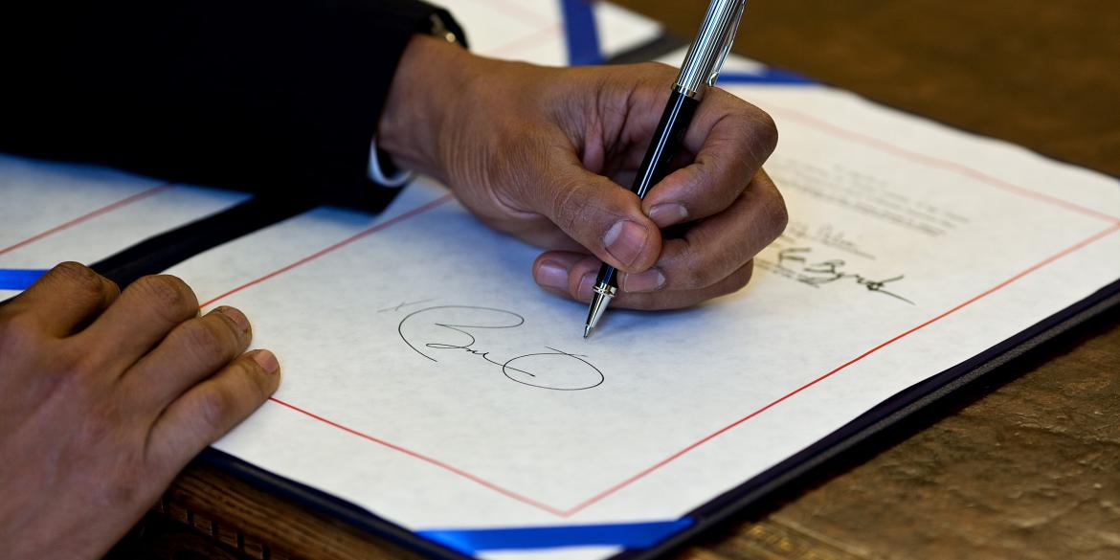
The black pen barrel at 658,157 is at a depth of 55.6 centimetres.
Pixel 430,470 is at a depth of 47.4 centimetres.
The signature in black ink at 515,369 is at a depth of 52.3 centimetres.
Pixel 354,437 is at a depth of 48.7 centimetres.
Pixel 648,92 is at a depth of 57.7 centimetres.
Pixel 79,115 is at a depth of 62.9 centimetres.
